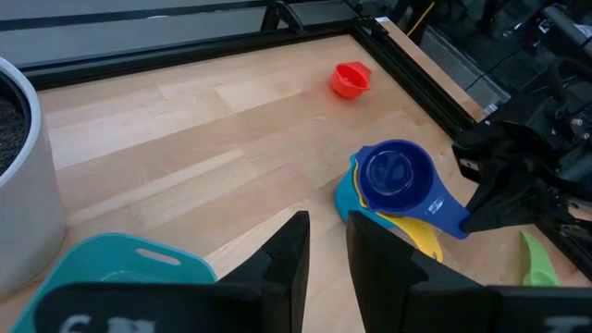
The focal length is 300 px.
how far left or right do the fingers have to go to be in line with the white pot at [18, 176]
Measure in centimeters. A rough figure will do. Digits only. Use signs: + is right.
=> -15
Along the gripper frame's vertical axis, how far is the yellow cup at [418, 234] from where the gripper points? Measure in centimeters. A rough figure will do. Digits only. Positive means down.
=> 12
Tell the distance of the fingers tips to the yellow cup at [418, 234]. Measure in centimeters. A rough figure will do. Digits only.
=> 24
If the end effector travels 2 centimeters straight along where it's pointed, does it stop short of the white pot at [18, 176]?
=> Yes
